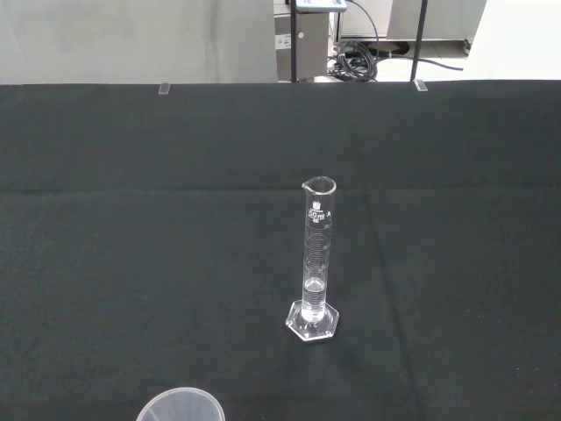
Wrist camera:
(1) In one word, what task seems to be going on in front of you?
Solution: Measuring
(2) Could you estimate how far the point at [81, 317] is from the camera?
Solution: It's 0.619 m away.
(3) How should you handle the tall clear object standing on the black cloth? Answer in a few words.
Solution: Gently, keeping it upright
(4) How far does the graduated cylinder @ [317, 263] sit from the point at [458, 46]?
Solution: My estimate is 2.523 m.
(5) camera to the point at [371, 310] longer than camera to the graduated cylinder @ [317, 263]? Answer yes or no.
Solution: Yes
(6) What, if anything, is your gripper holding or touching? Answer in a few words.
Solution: Nothing that can be seen
